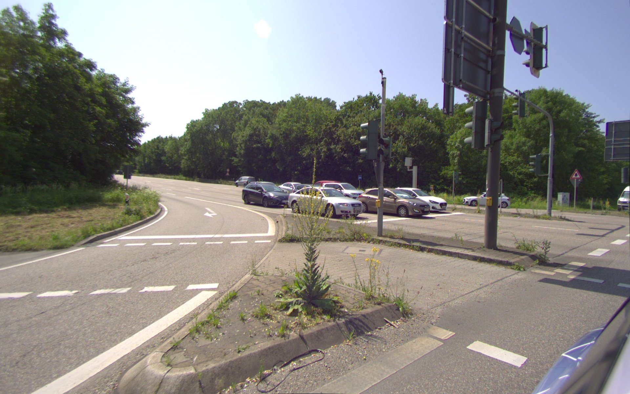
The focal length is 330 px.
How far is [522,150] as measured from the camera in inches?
1605

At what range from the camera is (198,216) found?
15576 millimetres

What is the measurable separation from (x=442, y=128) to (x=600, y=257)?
134ft

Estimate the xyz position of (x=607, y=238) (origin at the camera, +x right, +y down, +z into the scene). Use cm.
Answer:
(984, 145, 1082)

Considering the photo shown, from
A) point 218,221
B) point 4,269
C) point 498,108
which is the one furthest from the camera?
point 218,221

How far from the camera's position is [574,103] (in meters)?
39.5

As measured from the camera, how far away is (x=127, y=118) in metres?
26.2

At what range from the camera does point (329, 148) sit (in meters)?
48.4

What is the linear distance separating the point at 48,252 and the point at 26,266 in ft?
5.62

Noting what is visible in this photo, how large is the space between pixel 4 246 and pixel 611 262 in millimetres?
14345

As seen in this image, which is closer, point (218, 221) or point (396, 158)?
point (218, 221)

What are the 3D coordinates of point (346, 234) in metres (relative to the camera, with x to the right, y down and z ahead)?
(1.04, 1.17, 9.53)

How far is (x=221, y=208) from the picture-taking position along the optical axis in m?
19.9

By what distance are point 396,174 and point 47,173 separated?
3746 centimetres

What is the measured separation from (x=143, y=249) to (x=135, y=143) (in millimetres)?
20927

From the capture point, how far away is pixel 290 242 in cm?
903

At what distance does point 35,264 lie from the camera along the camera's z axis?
6.74 meters

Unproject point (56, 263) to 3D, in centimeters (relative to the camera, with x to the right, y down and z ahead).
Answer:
(-533, 141, 684)

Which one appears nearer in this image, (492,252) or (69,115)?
(492,252)

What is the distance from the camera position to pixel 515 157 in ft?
131

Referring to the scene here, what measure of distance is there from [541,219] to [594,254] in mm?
10492

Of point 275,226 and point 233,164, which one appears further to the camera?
point 233,164

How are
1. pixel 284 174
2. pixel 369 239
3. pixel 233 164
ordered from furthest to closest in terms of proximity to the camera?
pixel 233 164 > pixel 284 174 > pixel 369 239
